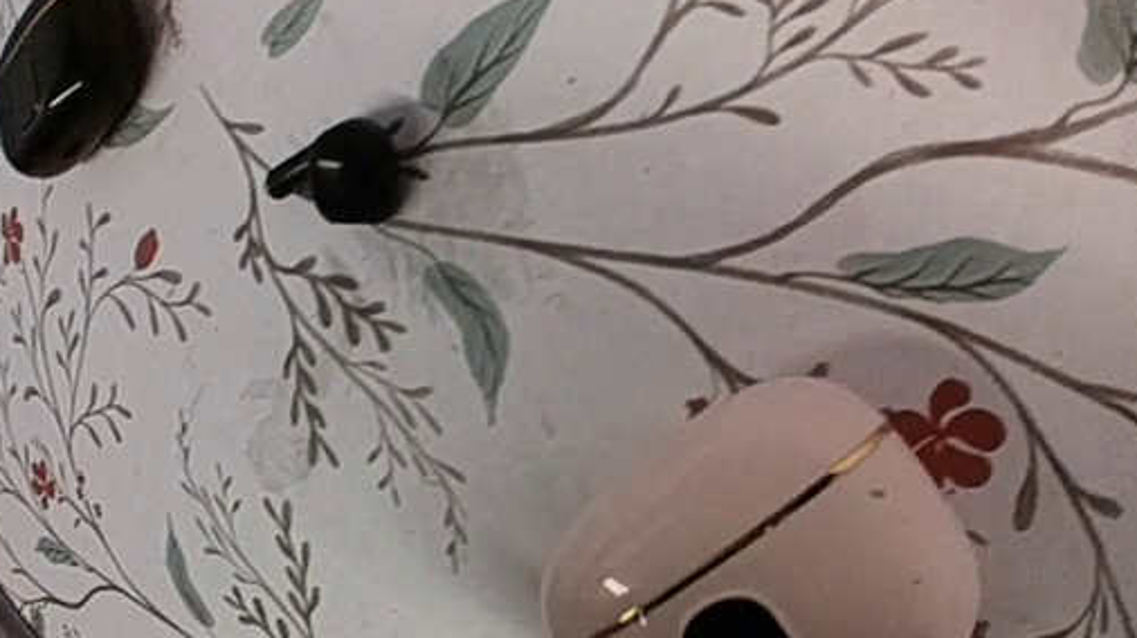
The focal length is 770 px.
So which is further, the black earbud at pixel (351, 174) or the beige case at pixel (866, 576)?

I think the black earbud.

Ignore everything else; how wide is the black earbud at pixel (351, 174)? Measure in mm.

roughly 15 millimeters

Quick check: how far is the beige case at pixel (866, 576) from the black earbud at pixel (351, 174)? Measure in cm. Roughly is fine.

The distance is about 9 centimeters.

